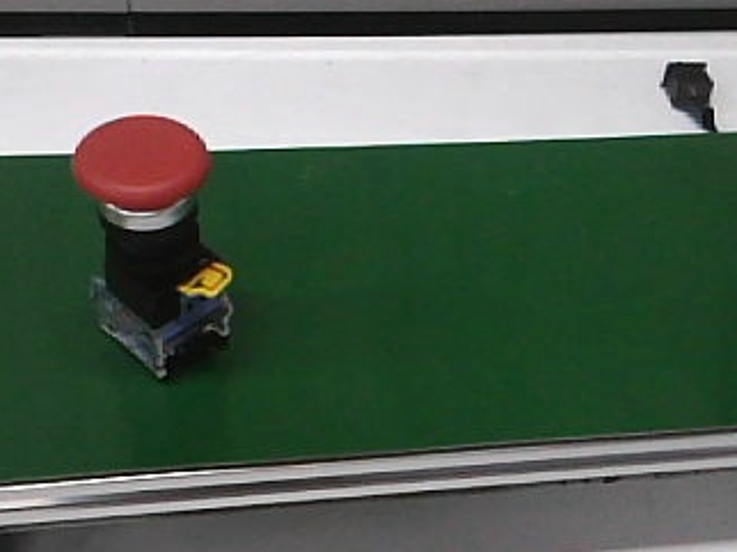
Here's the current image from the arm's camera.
Given a 2.6 centimetres finger opening, is the red button at column 140, row 163 too wide?
Answer:
Yep.
Which way must the red button at column 140, row 163 move to be centred horizontally in the photo, right or left?
Answer:
Right.
